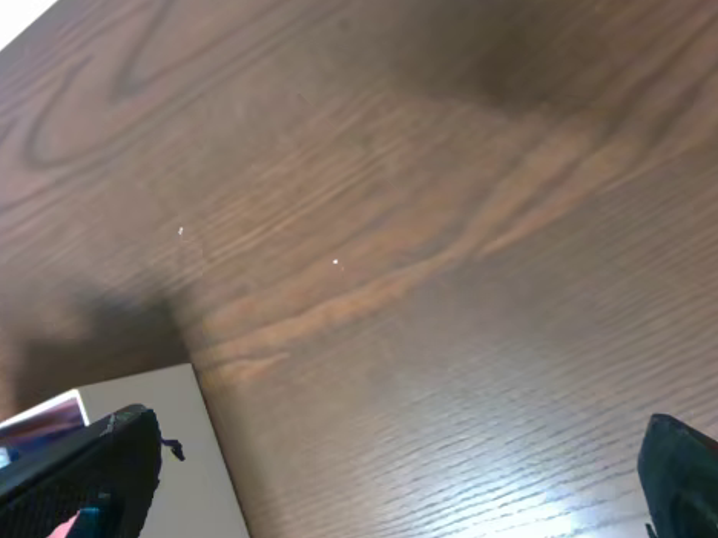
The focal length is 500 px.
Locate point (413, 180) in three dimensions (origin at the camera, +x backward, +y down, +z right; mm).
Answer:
(-308, -55, 34)

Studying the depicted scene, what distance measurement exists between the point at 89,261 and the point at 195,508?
0.210 m

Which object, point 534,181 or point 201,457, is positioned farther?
point 201,457

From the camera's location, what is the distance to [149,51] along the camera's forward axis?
1.278 feet

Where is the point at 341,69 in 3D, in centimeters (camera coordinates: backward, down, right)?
(-32.8, -13.1, -1.1)

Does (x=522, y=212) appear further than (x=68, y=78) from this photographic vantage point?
No

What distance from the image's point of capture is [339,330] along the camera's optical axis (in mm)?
323

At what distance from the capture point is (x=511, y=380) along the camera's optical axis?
282 mm

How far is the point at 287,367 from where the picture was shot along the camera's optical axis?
13.23 inches

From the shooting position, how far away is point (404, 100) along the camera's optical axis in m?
0.312

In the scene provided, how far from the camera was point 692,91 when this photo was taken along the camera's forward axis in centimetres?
25.1

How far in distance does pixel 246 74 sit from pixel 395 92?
113mm

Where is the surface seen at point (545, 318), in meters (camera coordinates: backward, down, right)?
(-0.276, 0.028, 0.106)

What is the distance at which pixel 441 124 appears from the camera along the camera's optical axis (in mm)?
302

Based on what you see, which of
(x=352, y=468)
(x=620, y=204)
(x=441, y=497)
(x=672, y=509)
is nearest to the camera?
(x=672, y=509)

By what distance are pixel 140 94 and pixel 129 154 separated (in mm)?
46

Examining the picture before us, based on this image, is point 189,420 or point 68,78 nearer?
point 189,420

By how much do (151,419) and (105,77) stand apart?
38.9cm

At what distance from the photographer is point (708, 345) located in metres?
0.245

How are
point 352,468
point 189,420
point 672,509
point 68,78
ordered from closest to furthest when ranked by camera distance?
point 672,509 < point 352,468 < point 189,420 < point 68,78

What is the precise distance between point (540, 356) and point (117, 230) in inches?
12.67

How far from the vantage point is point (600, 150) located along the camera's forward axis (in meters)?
0.267

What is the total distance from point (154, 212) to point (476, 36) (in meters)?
0.259
